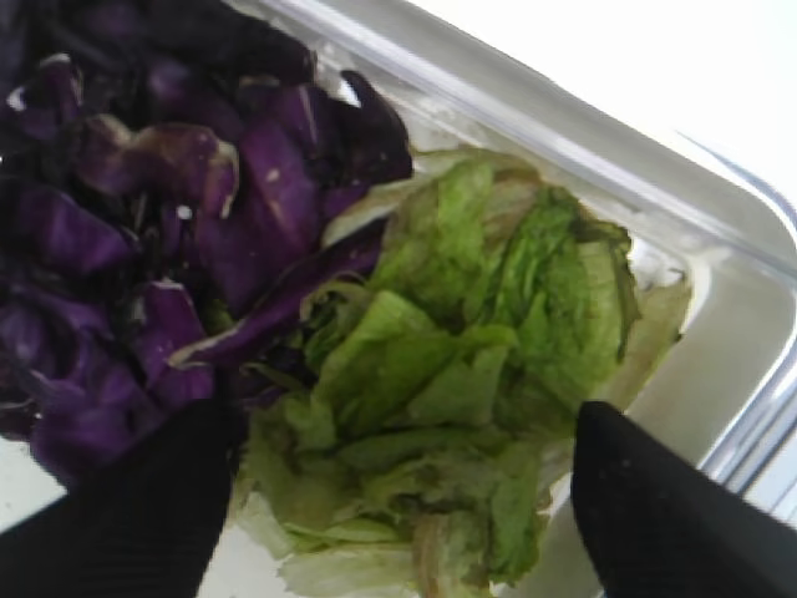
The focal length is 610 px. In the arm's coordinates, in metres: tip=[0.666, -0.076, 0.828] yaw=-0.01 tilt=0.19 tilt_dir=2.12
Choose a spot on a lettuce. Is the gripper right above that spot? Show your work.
Lettuce: pixel (473, 374)
Going straight down, the gripper lands at: (403, 434)
Offset right in the image ≈ 0.014 m
Offset up in the image ≈ 0.016 m
Image right, in the arm's axes = (cos(yaw), sin(yaw)) = (cos(-0.01), sin(-0.01)) = (1.000, -0.010)
Image up, in the arm's axes = (-sin(yaw), cos(yaw)) = (0.010, 1.000)
Move = offset right × image right + offset up × image up = 0.014 × (1.000, -0.010) + 0.016 × (0.010, 1.000) = (0.014, 0.016) m
New position = tip + move = (0.666, -0.076) + (0.014, 0.016) = (0.680, -0.060) m
Distance to move = √(0.014² + 0.016²) = 0.021 m
Lined up (within 0.02 m)? 0.021 ≥ 0.02, so no
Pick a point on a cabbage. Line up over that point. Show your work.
Cabbage: pixel (151, 251)
Going straight down, the gripper lands at: (403, 434)
Offset right in the image ≈ -0.062 m
Offset up in the image ≈ 0.032 m
Image right, in the arm's axes = (cos(yaw), sin(yaw)) = (cos(-0.01), sin(-0.01)) = (1.000, -0.010)
Image up, in the arm's axes = (-sin(yaw), cos(yaw)) = (0.010, 1.000)
Move = offset right × image right + offset up × image up = -0.062 × (1.000, -0.010) + 0.032 × (0.010, 1.000) = (-0.062, 0.033) m
New position = tip + move = (0.666, -0.076) + (-0.062, 0.033) = (0.604, -0.043) m
Distance to move = √((-0.062)² + 0.033²) = 0.070 m
Already lined up (within 0.02 m)? 0.070 ≥ 0.02, so no
